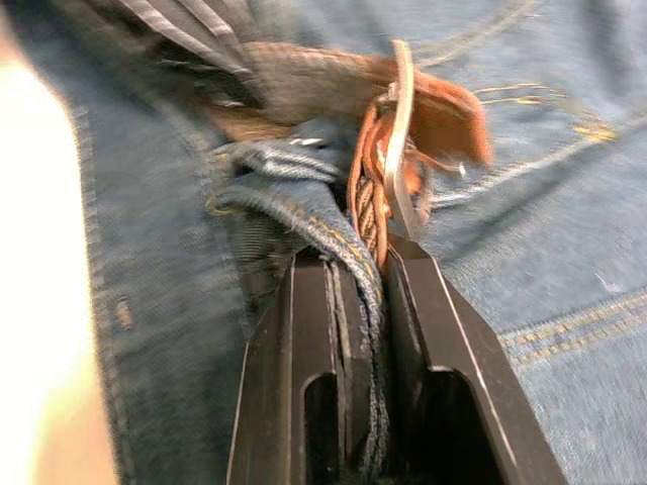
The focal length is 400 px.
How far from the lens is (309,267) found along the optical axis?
0.072 metres

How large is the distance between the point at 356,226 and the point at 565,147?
140 millimetres

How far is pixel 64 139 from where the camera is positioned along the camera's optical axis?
13.2 cm

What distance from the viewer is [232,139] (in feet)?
0.401

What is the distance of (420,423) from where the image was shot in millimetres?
60

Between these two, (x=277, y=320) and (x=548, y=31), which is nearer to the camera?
(x=277, y=320)

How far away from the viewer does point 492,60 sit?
19.3 cm

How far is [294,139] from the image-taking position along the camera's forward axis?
0.109m

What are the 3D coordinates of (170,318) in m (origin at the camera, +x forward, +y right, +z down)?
(0.109, -0.042, 0.022)

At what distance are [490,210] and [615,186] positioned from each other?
6.8 cm

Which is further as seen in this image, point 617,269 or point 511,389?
point 617,269

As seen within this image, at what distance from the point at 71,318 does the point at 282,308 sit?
0.077 m

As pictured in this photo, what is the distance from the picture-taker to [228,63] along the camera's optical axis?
106 millimetres

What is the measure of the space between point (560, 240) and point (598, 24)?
0.531 ft

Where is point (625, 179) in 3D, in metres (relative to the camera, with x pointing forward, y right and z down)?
(0.168, 0.131, -0.025)

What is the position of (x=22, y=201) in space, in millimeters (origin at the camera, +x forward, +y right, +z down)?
(120, -92, -11)

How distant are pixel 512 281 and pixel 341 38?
124 millimetres

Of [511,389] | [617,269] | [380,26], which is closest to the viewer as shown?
[511,389]

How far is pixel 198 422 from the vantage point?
99 mm

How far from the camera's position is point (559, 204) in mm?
151

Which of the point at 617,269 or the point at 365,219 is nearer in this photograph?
the point at 365,219

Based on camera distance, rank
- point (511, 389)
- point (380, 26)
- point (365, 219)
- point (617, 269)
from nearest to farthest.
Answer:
point (511, 389)
point (365, 219)
point (617, 269)
point (380, 26)
